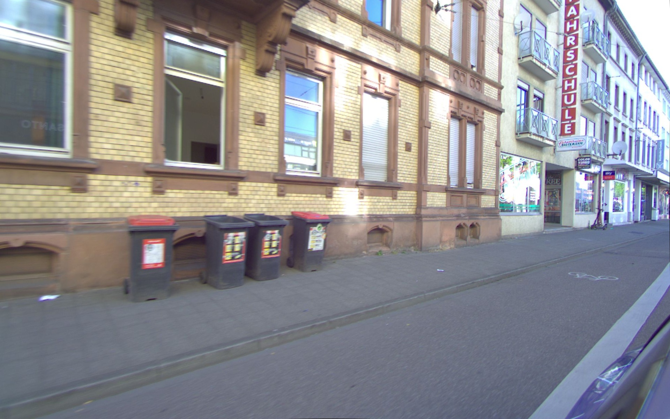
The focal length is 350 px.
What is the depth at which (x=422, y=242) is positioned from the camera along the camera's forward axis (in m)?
9.37

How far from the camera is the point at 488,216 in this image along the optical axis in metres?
11.8

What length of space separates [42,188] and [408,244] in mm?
7620

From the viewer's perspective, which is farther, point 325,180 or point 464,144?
point 464,144

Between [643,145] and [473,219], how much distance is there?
28861mm

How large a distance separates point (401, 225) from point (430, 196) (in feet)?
4.62

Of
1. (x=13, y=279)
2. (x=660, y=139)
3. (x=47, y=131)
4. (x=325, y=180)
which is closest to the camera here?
(x=13, y=279)

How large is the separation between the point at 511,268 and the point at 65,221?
8.34 meters

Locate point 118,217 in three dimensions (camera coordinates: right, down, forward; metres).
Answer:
(-3.09, 0.17, 5.03)

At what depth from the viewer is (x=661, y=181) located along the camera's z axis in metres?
35.1

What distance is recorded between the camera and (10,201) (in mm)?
4338

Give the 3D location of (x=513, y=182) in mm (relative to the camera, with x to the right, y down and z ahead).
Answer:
(7215, -858, 13685)

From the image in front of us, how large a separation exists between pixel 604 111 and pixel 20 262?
27.6 meters

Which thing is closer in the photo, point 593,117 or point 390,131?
point 390,131

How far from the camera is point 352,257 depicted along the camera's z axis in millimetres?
7804

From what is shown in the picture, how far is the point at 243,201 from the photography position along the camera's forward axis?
6.32m

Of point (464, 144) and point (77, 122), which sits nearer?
point (77, 122)

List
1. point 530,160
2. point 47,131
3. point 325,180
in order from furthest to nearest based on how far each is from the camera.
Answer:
1. point 530,160
2. point 325,180
3. point 47,131

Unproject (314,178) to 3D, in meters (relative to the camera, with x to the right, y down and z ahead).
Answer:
(-0.32, -0.53, 7.21)

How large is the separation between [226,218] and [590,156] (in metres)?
19.7

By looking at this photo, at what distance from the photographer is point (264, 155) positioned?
6570 millimetres

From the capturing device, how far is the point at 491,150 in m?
12.0

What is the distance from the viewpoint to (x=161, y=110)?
562cm
